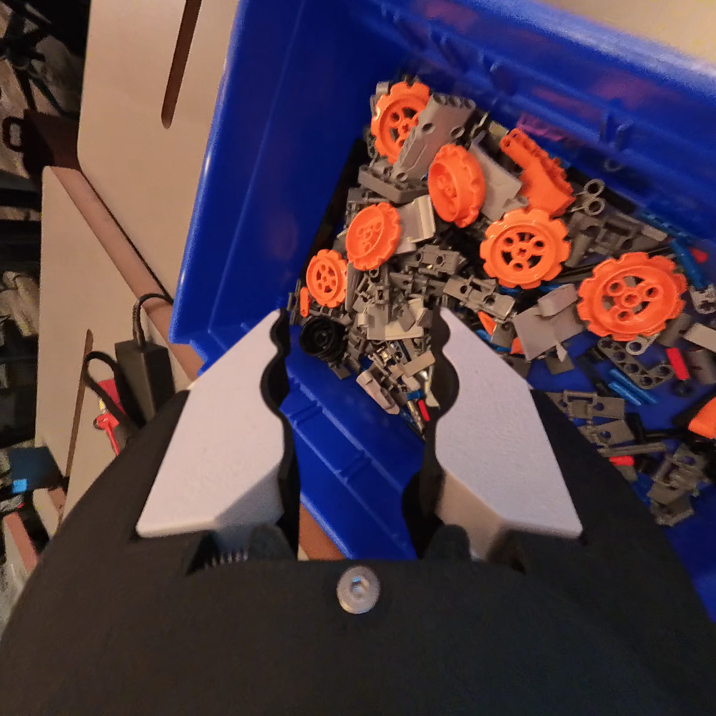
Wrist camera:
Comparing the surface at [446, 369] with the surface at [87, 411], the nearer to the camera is the surface at [446, 369].
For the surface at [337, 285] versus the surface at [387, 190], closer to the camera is the surface at [387, 190].
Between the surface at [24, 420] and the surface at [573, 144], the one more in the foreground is the surface at [573, 144].
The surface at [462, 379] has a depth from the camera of 94 millimetres.
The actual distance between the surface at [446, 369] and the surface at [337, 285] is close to 153 millimetres.
